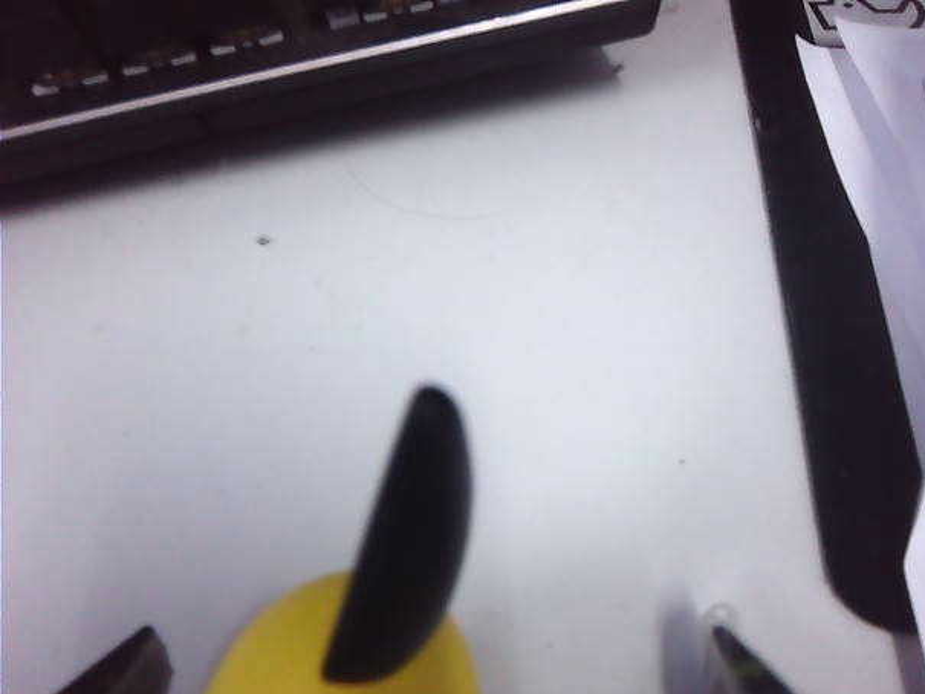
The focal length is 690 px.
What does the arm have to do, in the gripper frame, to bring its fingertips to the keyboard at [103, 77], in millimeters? Left by 77 millimeters, up by 57 millimeters and forward by 94 millimeters
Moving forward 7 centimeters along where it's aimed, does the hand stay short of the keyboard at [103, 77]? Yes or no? Yes
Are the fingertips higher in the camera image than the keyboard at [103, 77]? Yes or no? No
